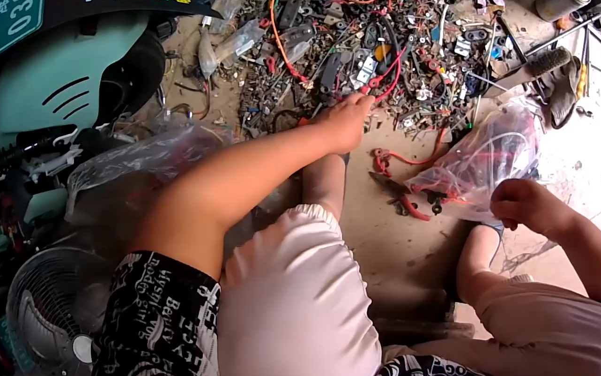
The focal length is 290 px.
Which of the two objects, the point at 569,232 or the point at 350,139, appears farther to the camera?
the point at 350,139

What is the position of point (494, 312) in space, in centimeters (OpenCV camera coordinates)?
(25.5, 17.6, 30.0)

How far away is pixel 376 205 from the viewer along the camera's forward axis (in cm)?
55.6

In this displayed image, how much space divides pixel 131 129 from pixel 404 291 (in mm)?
662

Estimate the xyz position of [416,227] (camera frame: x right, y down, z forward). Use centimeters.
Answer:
(23.3, 8.2, 54.9)

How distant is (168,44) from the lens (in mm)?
593

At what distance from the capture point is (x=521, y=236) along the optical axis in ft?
1.65

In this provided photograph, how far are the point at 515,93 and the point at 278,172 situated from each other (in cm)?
50.1

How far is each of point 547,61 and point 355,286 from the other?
571mm

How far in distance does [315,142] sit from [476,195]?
0.32 meters

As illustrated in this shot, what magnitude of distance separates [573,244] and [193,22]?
0.82 meters

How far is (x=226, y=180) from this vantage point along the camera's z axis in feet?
0.86

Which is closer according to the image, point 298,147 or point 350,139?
point 298,147

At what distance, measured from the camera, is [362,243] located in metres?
0.59

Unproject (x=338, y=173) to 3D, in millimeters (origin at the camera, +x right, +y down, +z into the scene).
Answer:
(65, -25, 501)

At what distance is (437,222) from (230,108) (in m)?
0.49

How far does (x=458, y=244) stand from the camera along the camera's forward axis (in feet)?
1.76

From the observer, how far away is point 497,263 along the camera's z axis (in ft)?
1.71

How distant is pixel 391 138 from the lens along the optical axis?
527mm

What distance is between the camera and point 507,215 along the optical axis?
0.31 metres
